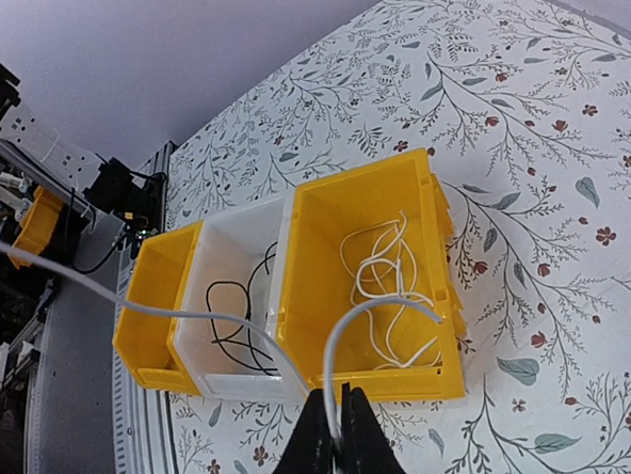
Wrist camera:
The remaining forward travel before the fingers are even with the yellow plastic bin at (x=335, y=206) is 9.3 inches.
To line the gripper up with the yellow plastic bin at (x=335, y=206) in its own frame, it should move 0.1 inches right and 1.7 inches down.
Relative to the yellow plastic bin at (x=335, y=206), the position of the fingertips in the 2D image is lower.
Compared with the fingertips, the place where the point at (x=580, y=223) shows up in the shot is higher.
